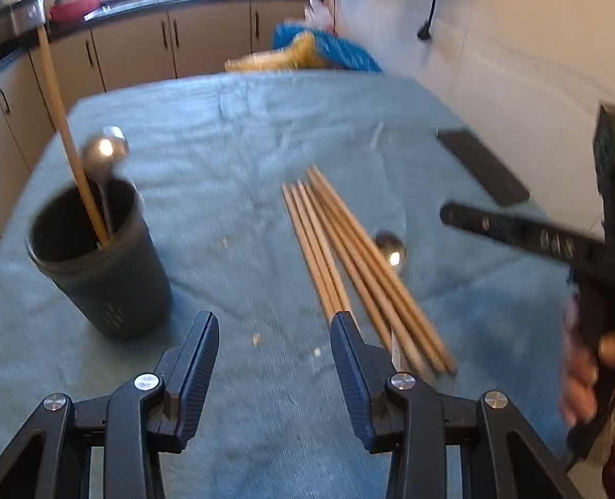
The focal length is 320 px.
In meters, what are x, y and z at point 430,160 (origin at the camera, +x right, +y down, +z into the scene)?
(0.173, -0.121, 0.410)

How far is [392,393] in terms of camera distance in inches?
3.04

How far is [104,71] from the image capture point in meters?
1.120

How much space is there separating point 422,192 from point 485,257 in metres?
0.109

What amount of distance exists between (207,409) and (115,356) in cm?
8.3

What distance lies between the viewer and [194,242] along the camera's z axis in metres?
0.282

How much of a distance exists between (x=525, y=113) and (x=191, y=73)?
140.4 centimetres

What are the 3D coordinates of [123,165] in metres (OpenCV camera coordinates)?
(-0.229, -0.105, 0.345)

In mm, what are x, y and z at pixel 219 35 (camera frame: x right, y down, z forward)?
(-380, -981, 1185)

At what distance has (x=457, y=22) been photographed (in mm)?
531

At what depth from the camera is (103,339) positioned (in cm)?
21.0

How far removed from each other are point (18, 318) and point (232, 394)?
0.215 m

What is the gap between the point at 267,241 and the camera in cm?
29.3

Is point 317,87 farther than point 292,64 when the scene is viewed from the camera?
No

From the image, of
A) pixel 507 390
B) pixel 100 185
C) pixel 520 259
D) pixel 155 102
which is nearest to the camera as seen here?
pixel 100 185

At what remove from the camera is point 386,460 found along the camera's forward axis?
0.180m

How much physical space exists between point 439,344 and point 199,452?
19.5cm

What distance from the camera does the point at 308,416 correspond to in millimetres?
199

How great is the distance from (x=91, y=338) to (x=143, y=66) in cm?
147.4

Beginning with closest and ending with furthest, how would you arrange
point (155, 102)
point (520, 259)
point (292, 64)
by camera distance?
point (520, 259) < point (155, 102) < point (292, 64)

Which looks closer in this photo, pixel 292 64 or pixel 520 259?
pixel 520 259

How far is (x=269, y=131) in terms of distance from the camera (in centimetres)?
41.1

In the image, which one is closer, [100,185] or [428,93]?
[100,185]
